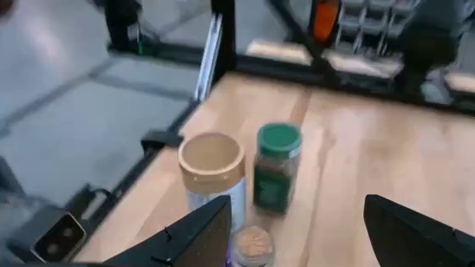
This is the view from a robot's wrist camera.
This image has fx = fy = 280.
(1) If a wipe transition reveals the image starting from the right edge, is the gripper revealed before or after the tan-lidded jar near (211,169)?
Solution: before
(2) Judged from the camera's view, is the sentence 'the tan-lidded jar near (211,169) is not on the gripper's left' false or true?
Solution: false
